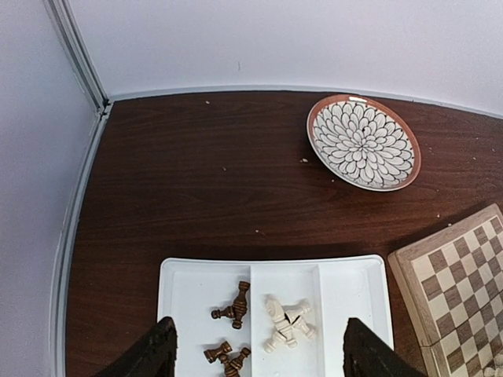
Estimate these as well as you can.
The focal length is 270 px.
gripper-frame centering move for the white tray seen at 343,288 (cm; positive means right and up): [10.6, -15.2]
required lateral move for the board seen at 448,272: right
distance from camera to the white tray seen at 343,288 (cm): 31.6
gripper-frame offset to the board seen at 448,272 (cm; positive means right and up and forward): [27.3, -14.2, 17.4]
